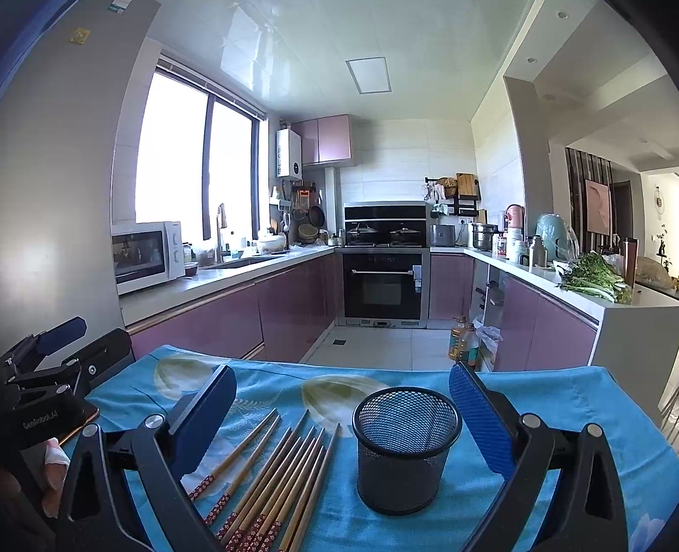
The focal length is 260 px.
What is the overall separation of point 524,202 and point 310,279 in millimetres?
1716

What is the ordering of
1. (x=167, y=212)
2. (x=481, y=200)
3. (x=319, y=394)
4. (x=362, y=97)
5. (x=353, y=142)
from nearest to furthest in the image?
1. (x=319, y=394)
2. (x=167, y=212)
3. (x=362, y=97)
4. (x=481, y=200)
5. (x=353, y=142)

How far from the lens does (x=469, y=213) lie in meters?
2.634

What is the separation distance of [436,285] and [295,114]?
2346 millimetres

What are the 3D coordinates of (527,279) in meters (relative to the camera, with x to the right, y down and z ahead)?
(0.805, 0.000, 0.919)

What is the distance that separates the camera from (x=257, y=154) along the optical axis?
7.747ft

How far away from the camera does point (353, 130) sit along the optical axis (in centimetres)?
283.4

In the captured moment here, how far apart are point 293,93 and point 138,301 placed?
7.413 ft

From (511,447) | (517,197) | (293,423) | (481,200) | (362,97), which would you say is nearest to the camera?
(511,447)

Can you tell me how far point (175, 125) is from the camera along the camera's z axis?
1.309m

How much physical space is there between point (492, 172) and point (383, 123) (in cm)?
140.8

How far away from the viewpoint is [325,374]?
403mm

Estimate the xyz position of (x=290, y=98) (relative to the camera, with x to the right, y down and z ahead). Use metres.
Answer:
(-0.470, -1.736, 2.117)

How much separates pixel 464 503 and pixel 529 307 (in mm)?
1022

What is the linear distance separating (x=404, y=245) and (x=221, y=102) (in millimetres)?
2160

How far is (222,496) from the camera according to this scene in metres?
0.173

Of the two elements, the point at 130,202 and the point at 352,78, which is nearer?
the point at 130,202

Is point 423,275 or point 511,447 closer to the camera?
point 511,447

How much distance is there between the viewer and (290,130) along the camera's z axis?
2458 mm

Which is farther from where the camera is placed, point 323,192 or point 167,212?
point 323,192

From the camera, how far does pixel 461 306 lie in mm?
2353

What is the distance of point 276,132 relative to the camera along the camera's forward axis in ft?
7.999

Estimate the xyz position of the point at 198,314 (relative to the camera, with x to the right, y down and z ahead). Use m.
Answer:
(-0.502, 0.130, 0.833)
